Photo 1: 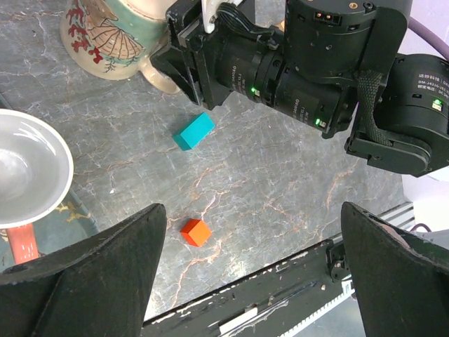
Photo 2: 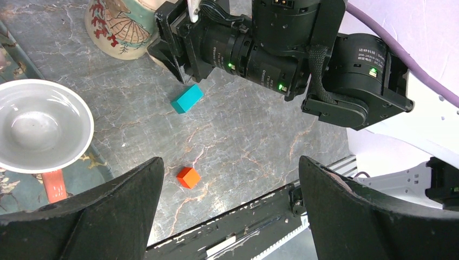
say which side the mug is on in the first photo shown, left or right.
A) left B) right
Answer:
A)
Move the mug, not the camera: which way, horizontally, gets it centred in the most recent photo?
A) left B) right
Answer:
B)
